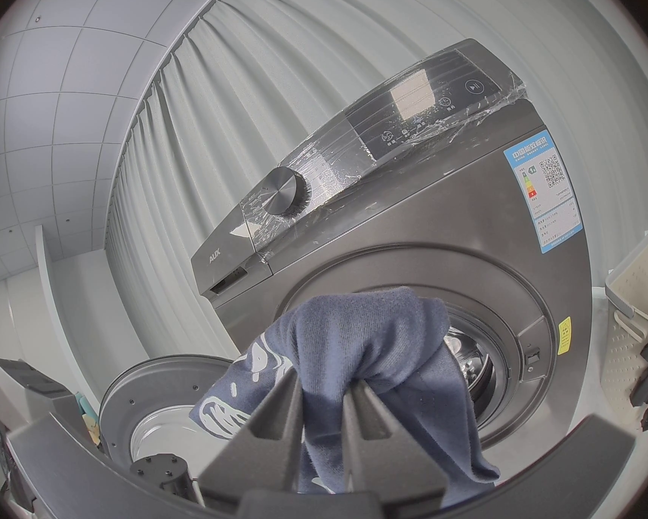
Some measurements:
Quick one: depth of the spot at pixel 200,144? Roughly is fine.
Maybe 94 cm.
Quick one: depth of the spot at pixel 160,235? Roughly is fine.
Maybe 129 cm.
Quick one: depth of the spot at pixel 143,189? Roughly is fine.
Maybe 130 cm.
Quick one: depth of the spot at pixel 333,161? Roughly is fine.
Maybe 20 cm.
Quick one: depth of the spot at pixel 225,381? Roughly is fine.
Maybe 9 cm.
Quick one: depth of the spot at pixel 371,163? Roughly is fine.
Maybe 18 cm.
